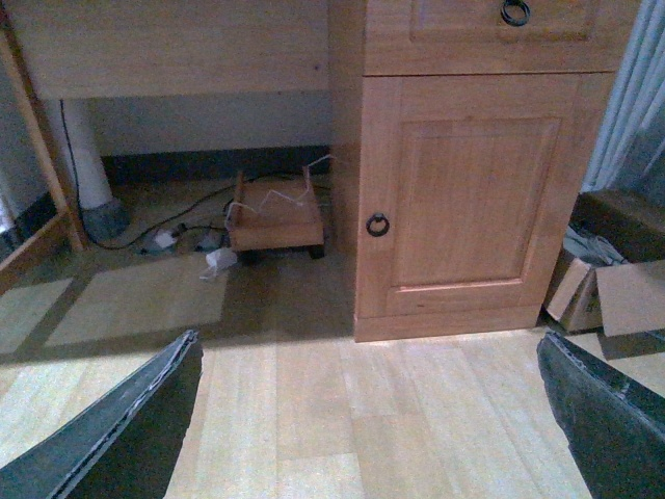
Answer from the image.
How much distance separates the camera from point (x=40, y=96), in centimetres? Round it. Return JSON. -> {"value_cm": 111}
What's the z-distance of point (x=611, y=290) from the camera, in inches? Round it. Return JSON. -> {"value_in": 32}
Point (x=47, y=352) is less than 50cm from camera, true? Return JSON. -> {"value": false}
